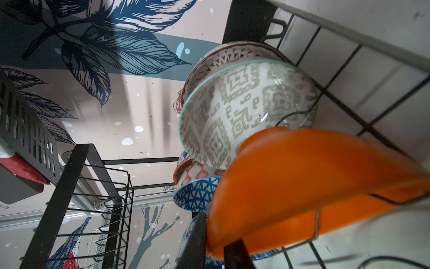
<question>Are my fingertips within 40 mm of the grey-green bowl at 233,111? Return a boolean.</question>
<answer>false</answer>
